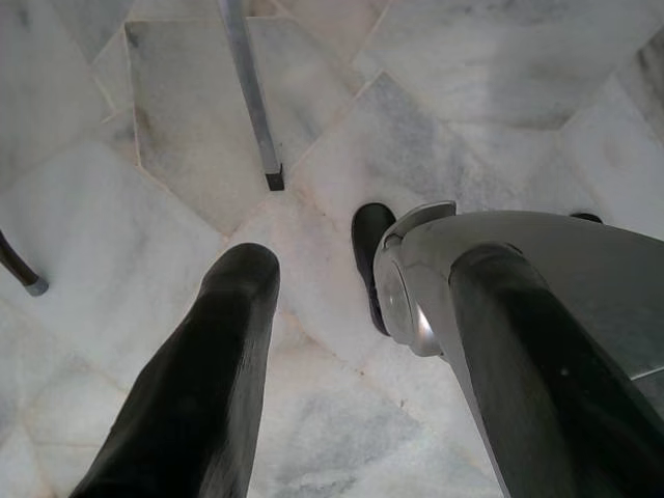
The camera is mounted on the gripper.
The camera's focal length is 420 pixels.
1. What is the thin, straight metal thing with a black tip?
It looks like a leg of a piece of furniture or a stand.
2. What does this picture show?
It shows a view down onto a pale marble floor, with two dark gripper fingers in front, a smooth grey object on the right and a thin metal leg near the top.
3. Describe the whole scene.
The camera looks down at a floor of irregular pale marble pieces with grey and pinkish tones. Two dark gripper fingers reach in from the bottom, and a smooth grey object with a rounded end is at the right, with a black foot-like piece beside it. A thin metal leg with a black tip comes down from the top, and part of a dark, curved leg shows at the left edge.
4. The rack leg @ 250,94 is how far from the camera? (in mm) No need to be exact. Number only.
447
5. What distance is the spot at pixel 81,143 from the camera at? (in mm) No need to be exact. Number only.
587
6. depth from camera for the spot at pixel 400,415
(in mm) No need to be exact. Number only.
615
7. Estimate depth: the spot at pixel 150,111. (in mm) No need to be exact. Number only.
582
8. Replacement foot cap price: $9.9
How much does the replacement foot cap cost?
The replacement foot cap costs $9.9.
